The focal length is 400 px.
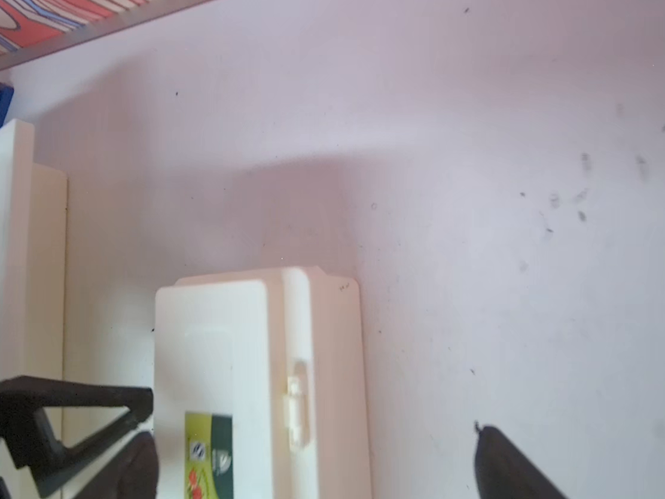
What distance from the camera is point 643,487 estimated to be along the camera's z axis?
20.1 cm

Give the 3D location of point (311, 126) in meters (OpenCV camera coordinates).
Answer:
(-0.016, -0.087, 0.297)

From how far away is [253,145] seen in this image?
0.318 m

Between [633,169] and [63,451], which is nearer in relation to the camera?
[633,169]

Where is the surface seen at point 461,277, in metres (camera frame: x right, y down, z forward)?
(0.076, 0.014, 0.243)

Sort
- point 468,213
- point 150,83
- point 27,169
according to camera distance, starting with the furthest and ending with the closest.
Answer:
1. point 150,83
2. point 27,169
3. point 468,213

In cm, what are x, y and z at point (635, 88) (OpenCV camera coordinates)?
(16.2, -8.1, 21.4)

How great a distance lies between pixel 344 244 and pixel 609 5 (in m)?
0.201

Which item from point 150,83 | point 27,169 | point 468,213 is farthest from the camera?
point 150,83

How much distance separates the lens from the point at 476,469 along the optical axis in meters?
0.104

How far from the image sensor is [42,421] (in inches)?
9.61

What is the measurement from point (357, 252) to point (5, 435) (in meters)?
0.233

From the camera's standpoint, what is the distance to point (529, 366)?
0.736 feet

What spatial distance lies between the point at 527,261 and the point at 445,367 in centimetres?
7.3

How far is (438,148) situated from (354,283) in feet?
0.319

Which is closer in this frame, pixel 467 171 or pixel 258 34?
pixel 467 171

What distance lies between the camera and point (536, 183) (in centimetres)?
23.0

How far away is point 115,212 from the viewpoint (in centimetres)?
37.8

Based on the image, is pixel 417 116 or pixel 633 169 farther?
pixel 417 116

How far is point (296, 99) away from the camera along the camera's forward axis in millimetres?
305

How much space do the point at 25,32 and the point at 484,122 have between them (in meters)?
0.544

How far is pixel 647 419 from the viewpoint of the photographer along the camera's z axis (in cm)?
20.2

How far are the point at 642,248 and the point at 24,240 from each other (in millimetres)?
422
